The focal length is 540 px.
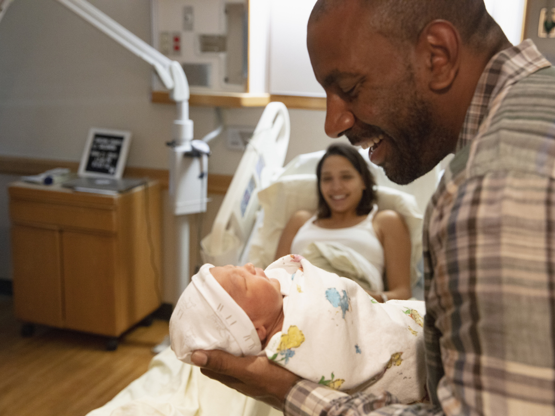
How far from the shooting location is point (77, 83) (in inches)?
126

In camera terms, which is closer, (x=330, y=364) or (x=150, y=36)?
(x=330, y=364)

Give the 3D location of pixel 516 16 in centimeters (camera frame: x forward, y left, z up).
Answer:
(241, -107, 86)

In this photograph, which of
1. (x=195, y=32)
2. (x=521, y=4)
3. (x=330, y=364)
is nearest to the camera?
(x=330, y=364)

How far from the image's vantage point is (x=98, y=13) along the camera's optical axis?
2170 mm

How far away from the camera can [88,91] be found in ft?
10.4

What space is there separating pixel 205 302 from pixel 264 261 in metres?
1.24

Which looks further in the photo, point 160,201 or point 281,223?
point 160,201

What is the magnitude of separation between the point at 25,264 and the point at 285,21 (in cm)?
190

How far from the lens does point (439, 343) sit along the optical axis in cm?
74

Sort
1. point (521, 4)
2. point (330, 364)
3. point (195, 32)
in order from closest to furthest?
point (330, 364) → point (521, 4) → point (195, 32)

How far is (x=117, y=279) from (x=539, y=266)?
248 cm

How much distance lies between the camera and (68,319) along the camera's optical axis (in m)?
2.89

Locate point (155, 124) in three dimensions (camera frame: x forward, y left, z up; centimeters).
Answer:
(310, 70, 48)

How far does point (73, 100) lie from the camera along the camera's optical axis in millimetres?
3229

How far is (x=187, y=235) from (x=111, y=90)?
3.42ft

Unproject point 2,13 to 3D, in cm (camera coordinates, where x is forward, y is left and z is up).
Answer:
(204, 104, 73)

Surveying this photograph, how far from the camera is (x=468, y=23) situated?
2.61 feet

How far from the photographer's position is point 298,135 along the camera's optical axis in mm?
2861

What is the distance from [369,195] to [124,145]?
1.52 metres

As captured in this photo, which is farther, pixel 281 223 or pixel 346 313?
pixel 281 223

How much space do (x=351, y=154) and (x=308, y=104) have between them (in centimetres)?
59

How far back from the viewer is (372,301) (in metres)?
1.13
